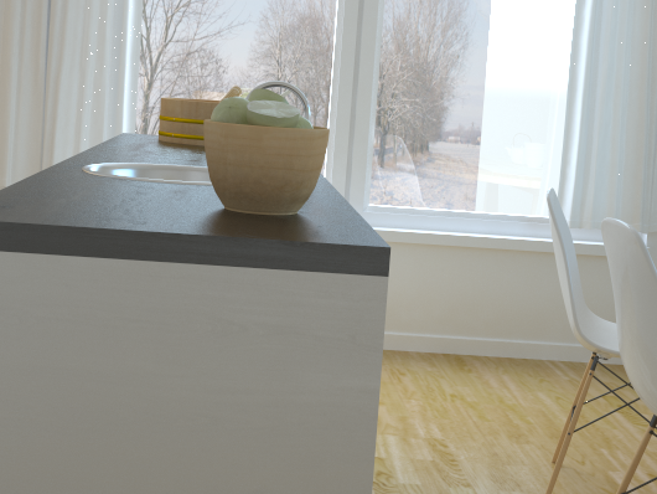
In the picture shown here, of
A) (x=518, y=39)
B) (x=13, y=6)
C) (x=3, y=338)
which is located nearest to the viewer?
(x=3, y=338)

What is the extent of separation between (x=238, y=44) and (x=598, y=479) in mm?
2433

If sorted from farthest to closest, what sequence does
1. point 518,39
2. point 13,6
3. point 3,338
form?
point 518,39
point 13,6
point 3,338

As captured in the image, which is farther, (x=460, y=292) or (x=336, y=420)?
(x=460, y=292)

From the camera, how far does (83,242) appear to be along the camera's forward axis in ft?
4.76

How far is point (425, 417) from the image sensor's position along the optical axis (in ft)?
13.3

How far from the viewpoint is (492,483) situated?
3446 millimetres

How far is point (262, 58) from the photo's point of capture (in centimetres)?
490

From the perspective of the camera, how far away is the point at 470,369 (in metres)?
4.82

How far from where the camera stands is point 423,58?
496cm

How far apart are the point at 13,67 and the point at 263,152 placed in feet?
10.7

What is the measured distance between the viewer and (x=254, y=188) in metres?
1.70

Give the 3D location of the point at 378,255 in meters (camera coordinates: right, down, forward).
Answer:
(0.07, 0.01, 1.49)

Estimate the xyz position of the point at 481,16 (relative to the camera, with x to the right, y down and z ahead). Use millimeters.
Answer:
(696, -1044, 4957)

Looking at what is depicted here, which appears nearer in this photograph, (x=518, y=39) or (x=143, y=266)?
(x=143, y=266)

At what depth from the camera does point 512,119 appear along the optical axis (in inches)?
198

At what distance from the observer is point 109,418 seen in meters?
1.49

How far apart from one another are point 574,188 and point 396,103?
870 millimetres

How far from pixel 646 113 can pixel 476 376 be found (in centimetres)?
137

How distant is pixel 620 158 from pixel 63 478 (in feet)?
12.6

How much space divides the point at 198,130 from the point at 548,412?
179cm

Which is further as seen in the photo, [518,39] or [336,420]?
[518,39]

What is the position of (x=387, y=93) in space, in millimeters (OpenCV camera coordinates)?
(268, -696, 4971)
